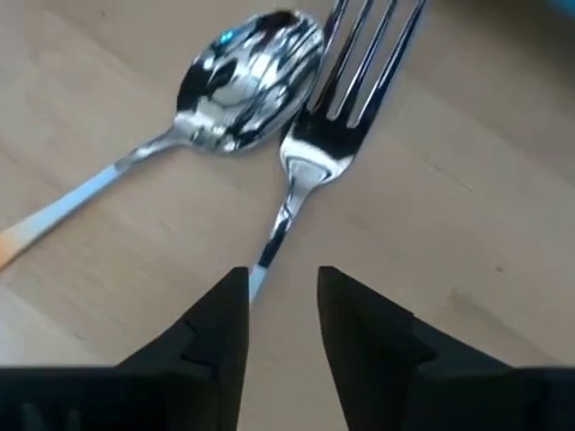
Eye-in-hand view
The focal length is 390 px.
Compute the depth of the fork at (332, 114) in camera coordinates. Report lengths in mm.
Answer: 121
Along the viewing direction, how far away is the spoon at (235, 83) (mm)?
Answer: 109
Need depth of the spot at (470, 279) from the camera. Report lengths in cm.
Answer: 12.1
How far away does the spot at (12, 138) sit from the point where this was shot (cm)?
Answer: 13.1
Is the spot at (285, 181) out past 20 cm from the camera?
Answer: no
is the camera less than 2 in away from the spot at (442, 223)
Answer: no
